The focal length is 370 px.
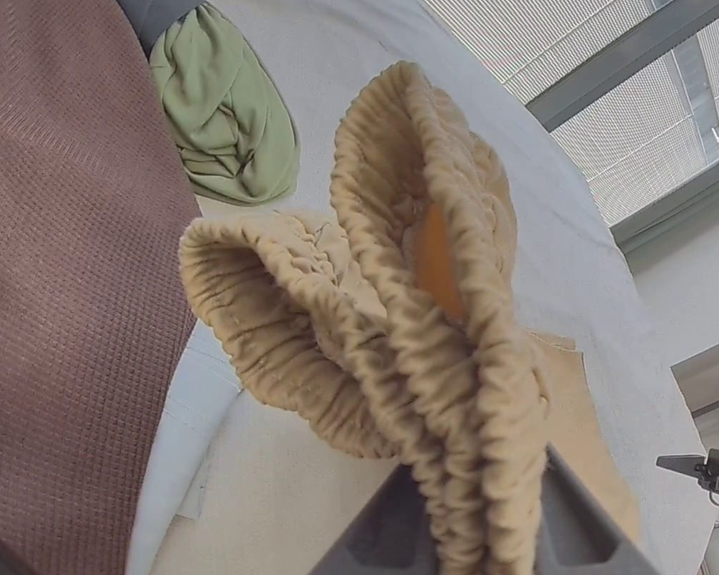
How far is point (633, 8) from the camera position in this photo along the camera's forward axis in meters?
0.879

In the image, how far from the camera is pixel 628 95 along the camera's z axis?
1.133 m

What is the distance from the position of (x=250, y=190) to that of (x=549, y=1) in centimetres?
135.3

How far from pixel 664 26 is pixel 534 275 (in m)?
1.341

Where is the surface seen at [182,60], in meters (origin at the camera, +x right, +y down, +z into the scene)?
(-0.109, -0.122, 0.187)

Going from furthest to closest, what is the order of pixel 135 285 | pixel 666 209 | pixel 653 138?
pixel 666 209, pixel 653 138, pixel 135 285

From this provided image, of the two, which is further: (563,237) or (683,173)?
(683,173)

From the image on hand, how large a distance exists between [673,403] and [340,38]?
105.6cm

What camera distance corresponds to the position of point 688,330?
4.768ft

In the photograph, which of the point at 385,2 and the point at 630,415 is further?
the point at 385,2

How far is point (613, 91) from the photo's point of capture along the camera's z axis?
1.111m

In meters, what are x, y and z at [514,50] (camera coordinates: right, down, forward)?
(0.537, -0.892, 1.120)

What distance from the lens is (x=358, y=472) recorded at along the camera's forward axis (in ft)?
0.660

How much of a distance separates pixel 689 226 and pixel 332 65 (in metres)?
2.170

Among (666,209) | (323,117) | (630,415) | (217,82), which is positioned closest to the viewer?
(217,82)

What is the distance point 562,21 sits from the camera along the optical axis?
3.223 feet

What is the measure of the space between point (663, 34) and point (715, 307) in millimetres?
1429

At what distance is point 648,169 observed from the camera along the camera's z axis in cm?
146.5

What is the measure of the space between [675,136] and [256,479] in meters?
2.138

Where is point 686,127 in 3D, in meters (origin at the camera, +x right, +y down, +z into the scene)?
(1.579, -0.779, 1.224)

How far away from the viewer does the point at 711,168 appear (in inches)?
48.94

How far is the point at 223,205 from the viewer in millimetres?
220

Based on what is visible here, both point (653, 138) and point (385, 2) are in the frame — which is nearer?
point (385, 2)
